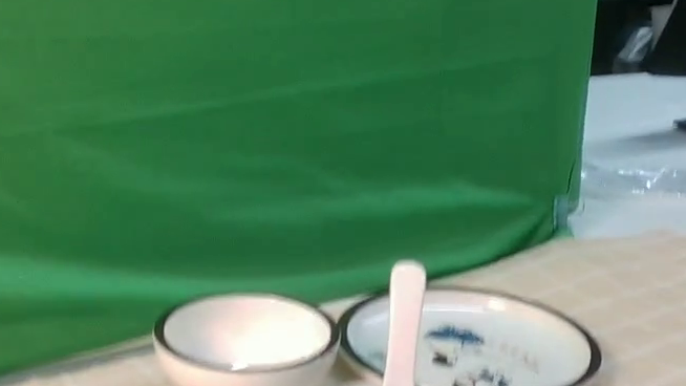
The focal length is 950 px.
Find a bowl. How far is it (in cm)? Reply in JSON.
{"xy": [243, 343], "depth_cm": 62.2}
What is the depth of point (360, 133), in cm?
74.8
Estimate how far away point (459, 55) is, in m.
0.777
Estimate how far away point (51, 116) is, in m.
0.594
